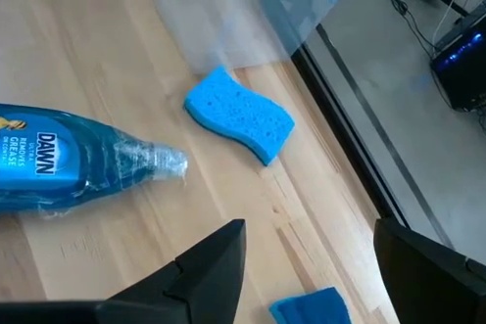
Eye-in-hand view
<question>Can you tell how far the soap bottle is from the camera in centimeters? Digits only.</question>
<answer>20.5</answer>
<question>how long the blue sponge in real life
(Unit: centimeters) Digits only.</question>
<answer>10.7</answer>
